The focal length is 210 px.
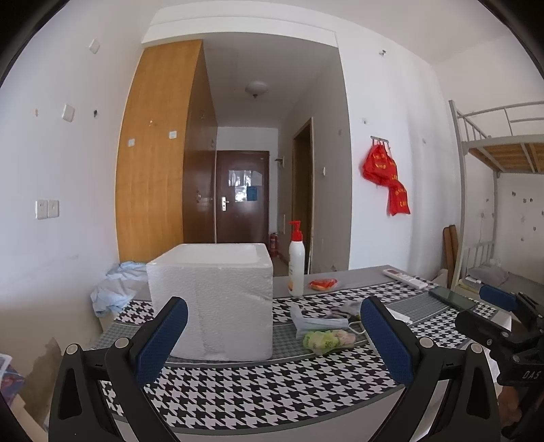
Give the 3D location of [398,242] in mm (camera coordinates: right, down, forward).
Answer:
(1148, 53, 1672)

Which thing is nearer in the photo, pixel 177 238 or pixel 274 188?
pixel 177 238

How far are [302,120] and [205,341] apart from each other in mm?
2824

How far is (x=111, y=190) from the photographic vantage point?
119.7 centimetres

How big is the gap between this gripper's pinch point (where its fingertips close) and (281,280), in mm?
547

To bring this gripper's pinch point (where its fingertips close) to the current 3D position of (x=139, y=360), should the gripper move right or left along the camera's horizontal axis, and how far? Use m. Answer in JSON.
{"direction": "left", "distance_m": 0.051}

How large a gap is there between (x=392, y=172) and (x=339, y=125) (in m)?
0.621

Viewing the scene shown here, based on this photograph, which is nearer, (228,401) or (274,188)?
(228,401)

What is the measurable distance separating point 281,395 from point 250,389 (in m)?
0.043

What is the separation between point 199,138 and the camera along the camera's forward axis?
1.900 metres

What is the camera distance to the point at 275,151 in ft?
12.897

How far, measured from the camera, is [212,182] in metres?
3.503

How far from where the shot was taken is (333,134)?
67.59 inches

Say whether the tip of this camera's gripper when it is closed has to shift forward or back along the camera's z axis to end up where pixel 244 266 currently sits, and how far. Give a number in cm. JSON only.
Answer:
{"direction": "forward", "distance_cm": 13.6}

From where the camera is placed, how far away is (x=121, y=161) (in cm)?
123.7

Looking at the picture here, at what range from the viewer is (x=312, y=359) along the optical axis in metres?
0.292

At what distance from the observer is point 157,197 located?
4.432 feet

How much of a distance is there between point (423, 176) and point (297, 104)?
2.025 meters

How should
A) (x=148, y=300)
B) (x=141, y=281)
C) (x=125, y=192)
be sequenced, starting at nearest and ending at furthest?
(x=148, y=300), (x=141, y=281), (x=125, y=192)

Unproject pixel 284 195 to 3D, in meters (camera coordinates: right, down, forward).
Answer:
(0.180, -0.695, 3.521)

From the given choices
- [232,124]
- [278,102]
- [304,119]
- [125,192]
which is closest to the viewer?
[125,192]

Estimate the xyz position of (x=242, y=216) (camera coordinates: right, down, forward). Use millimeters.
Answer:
(-600, -379, 3987)

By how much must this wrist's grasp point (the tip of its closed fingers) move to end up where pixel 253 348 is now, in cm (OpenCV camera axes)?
(-3.0, 13.4, 15.3)

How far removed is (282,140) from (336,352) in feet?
12.530

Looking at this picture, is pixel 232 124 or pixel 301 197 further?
pixel 232 124

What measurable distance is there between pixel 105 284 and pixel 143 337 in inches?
56.01

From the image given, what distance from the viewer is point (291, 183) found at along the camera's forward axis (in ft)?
10.042
